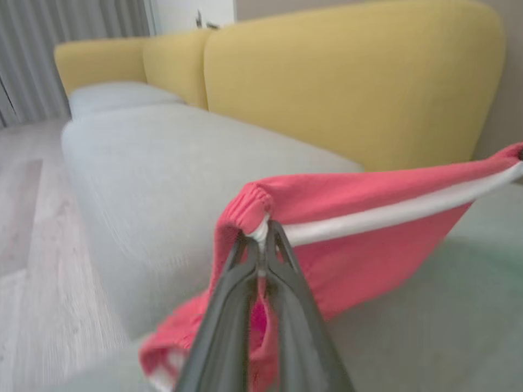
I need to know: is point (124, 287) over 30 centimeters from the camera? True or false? True.
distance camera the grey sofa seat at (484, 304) About 22.8 centimeters.
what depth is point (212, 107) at Around 134.8 centimeters.
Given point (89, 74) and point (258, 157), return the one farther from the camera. Farther: point (89, 74)
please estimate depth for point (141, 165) It's about 58.1 centimeters away.
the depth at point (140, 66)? Depth: 218.1 centimeters.
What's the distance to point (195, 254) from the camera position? Close to 38.0 centimeters.
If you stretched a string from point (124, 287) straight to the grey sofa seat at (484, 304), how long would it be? Roughly 42.9 centimeters.
